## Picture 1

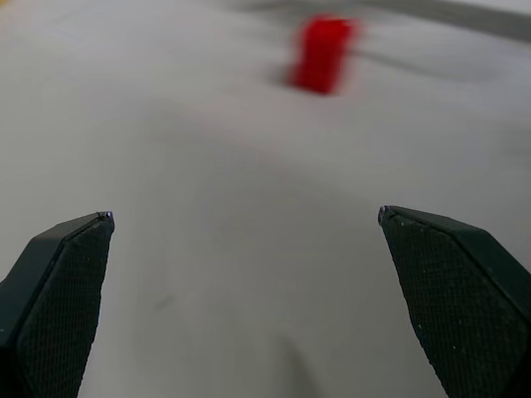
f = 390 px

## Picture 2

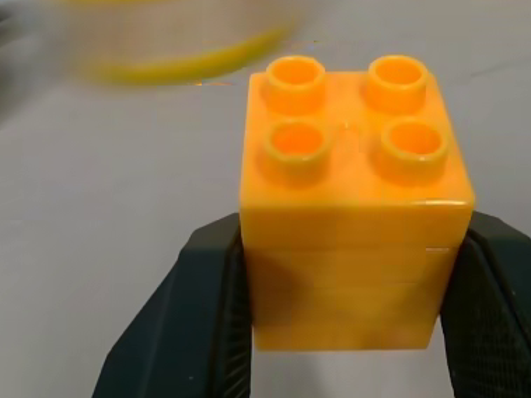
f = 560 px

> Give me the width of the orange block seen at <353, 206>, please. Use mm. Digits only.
31
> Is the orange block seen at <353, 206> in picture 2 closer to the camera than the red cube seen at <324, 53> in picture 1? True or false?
True
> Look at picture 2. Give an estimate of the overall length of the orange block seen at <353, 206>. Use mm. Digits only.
47
